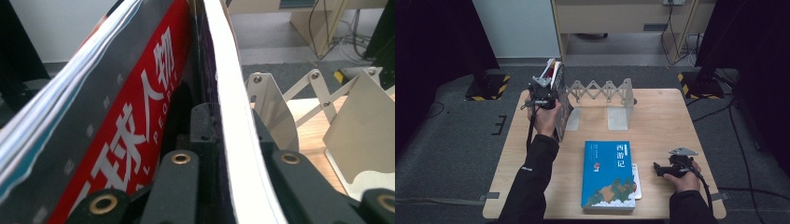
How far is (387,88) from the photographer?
1.364 m

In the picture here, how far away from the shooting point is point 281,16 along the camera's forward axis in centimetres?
207.4

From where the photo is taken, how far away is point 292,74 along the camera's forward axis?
151.0cm

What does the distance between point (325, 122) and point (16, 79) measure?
145.4cm

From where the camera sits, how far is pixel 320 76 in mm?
260

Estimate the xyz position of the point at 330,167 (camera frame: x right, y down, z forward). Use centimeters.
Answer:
(19.9, 8.2, 34.1)

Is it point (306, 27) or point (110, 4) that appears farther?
point (306, 27)

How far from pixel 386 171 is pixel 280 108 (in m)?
0.130

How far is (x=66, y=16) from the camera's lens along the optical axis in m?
1.317

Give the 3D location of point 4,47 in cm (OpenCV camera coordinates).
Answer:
(-98.7, -33.1, 116.3)

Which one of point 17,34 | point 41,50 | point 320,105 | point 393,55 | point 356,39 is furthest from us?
point 356,39

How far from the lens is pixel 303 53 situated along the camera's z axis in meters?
1.679

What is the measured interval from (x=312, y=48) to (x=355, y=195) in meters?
1.631

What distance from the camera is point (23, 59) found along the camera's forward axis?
1233mm

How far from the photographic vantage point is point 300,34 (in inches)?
72.71

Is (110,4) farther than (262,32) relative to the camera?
No

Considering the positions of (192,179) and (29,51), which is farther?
(29,51)

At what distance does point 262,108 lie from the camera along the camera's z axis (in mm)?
277

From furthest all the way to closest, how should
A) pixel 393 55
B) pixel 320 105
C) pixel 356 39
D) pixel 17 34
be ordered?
1. pixel 356 39
2. pixel 393 55
3. pixel 17 34
4. pixel 320 105

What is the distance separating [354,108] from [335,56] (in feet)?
5.356

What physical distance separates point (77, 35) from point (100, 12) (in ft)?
0.770

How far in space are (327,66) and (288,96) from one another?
1530 millimetres

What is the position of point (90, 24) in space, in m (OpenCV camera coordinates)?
(-0.641, -0.521, 1.364)
